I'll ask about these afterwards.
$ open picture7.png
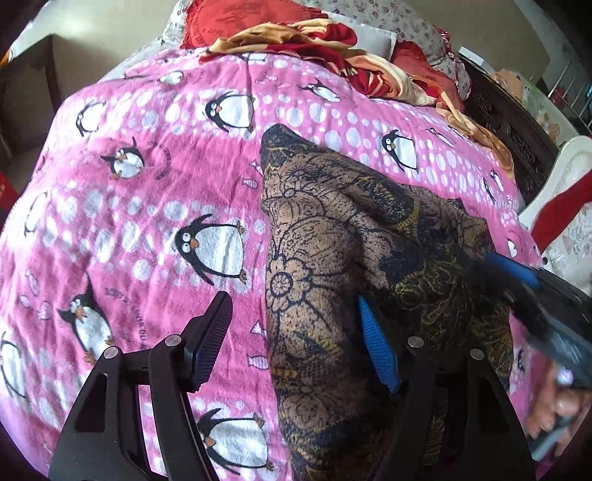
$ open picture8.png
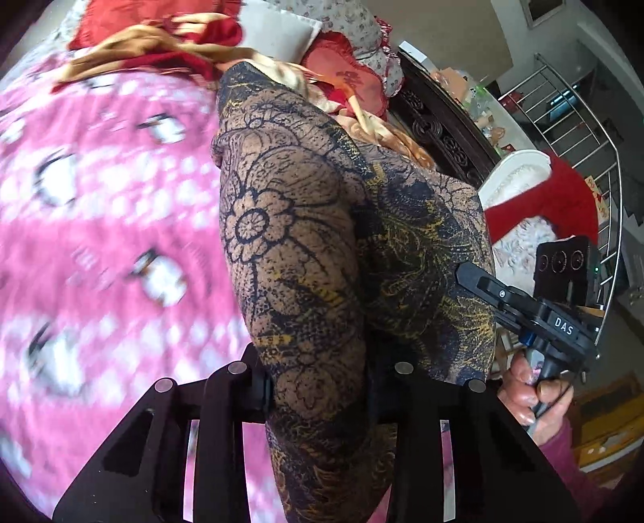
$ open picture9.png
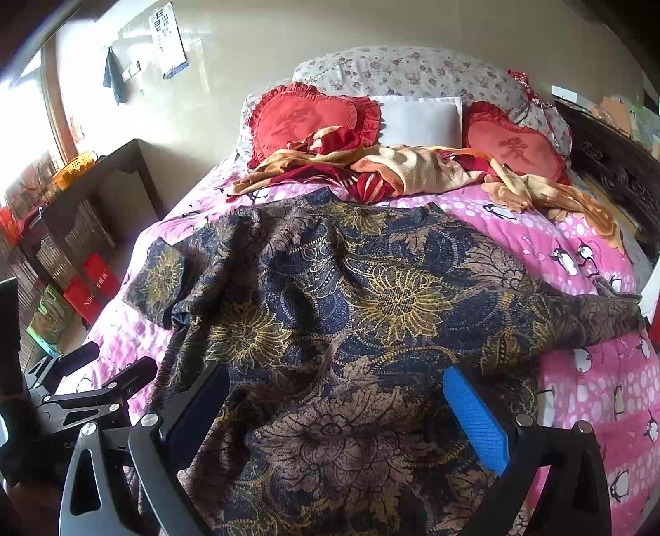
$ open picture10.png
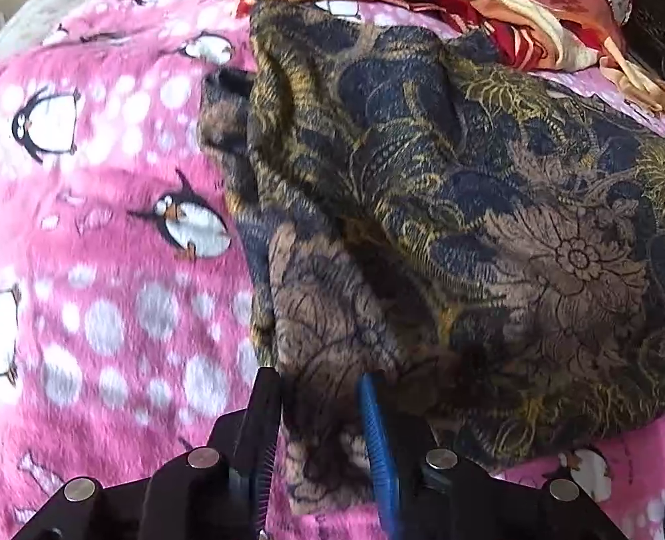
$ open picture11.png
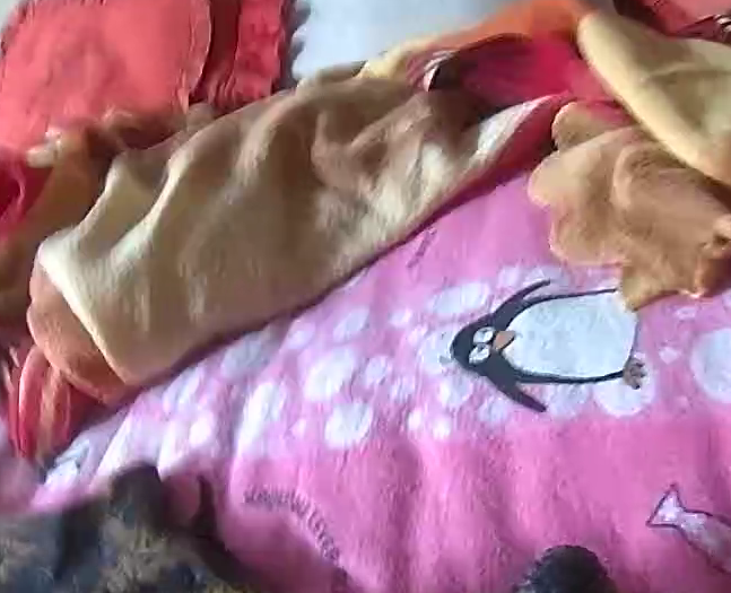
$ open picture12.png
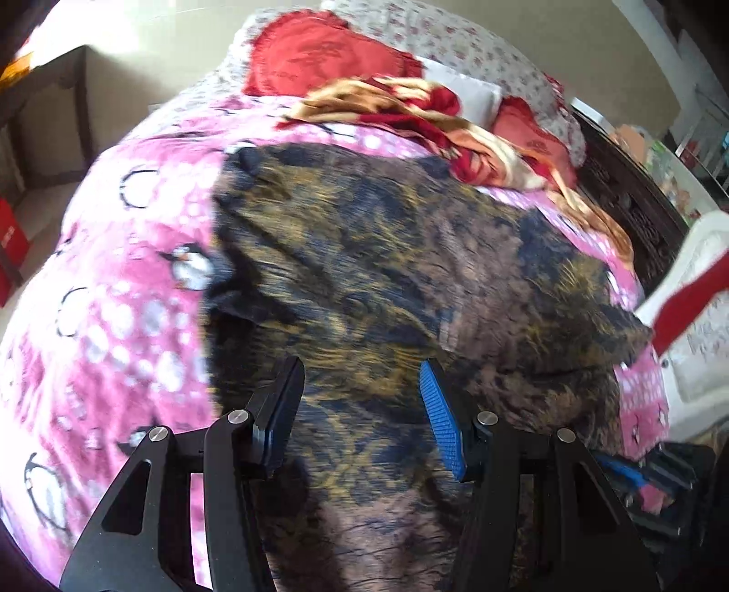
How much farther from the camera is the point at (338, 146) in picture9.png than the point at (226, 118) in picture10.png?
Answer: 17.5 centimetres
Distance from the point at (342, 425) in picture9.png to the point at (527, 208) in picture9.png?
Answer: 39.7 centimetres
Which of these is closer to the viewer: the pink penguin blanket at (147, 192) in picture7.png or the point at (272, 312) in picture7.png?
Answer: The point at (272, 312) in picture7.png
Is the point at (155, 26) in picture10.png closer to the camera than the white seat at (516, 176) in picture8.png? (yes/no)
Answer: Yes
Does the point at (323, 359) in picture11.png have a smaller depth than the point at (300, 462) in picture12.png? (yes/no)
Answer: No
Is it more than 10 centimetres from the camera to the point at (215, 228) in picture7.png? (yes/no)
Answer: Yes
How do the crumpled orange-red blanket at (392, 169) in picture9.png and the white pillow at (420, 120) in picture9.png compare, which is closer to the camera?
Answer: The crumpled orange-red blanket
